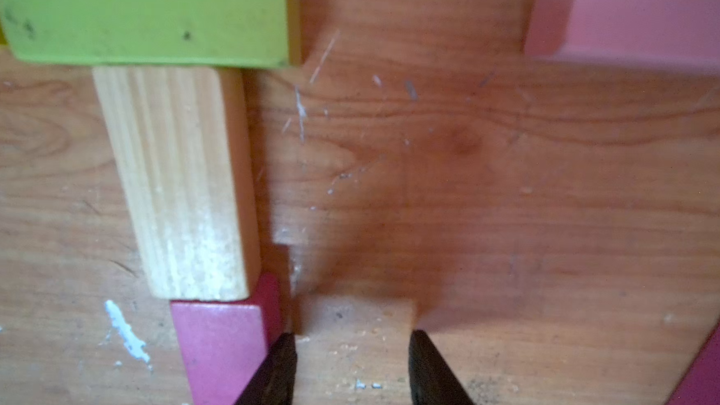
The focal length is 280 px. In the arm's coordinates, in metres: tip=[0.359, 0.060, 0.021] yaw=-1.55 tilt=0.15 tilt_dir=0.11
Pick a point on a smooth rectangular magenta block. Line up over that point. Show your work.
Smooth rectangular magenta block: at (219, 347)
Going straight down, the gripper lands at: (356, 330)
Error right in the picture ≈ -0.044 m
Error up in the picture ≈ 0.005 m (measured in the arm's xy plane; from this camera angle, the point appears below the landing spot)
Picture right, in the arm's axes = (cos(yaw), sin(yaw)) = (cos(-1.55), sin(-1.55)) = (0.021, -1.000)
Picture up, in the arm's axes = (-sin(yaw), cos(yaw)) = (1.000, 0.021)
Move = error right × picture right + error up × picture up = -0.044 × (0.021, -1.000) + 0.005 × (1.000, 0.021) = (0.004, 0.044) m
Goal = tip + move = (0.359, 0.060) + (0.004, 0.044) = (0.363, 0.104) m
Length of the move = √(0.004² + 0.044²) = 0.044 m
Already lined up (within 0.02 m)? 0.044 ≥ 0.02, so no
